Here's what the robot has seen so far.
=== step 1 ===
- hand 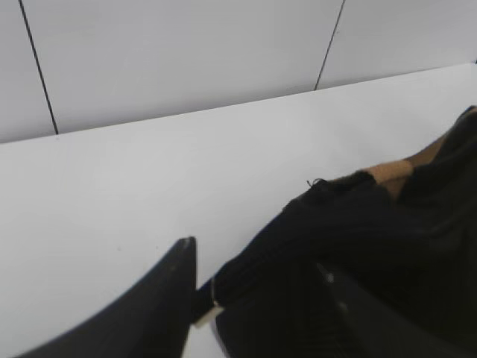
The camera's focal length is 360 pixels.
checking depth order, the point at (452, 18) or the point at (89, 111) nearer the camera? the point at (89, 111)
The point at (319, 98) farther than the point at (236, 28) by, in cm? 12.1 cm
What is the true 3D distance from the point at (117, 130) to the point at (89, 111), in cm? 4.1 cm
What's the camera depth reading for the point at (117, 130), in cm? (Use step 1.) 47.6 cm
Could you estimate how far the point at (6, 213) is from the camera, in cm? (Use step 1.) 36.6 cm
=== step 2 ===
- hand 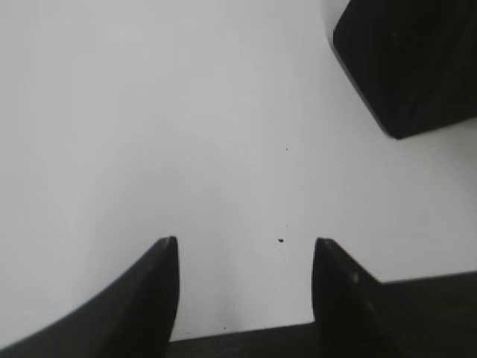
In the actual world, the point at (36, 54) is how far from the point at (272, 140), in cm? 25.4 cm
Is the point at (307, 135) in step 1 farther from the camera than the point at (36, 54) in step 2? yes
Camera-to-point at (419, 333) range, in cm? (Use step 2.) 6.8 cm
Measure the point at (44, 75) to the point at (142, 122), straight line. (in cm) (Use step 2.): 11.3 cm
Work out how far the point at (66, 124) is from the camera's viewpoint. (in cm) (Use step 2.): 33.8 cm
